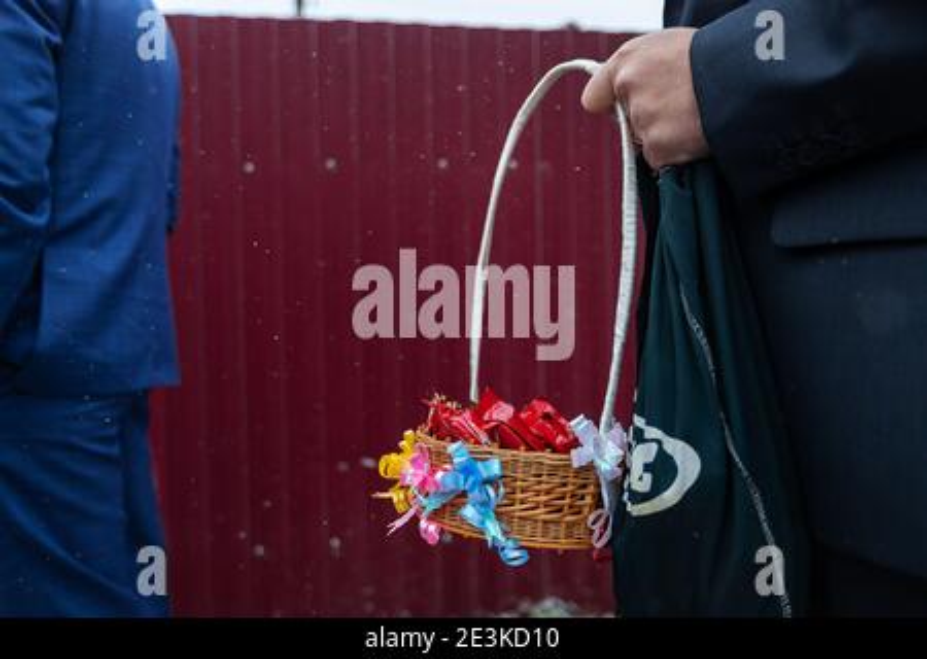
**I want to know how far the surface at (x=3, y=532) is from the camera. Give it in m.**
1.70 meters.

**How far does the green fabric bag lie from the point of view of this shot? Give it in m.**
The green fabric bag sits about 1.16 meters away.

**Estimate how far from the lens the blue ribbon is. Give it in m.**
1.29 meters from the camera.

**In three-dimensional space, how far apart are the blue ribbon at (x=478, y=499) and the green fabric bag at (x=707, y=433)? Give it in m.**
0.23 meters

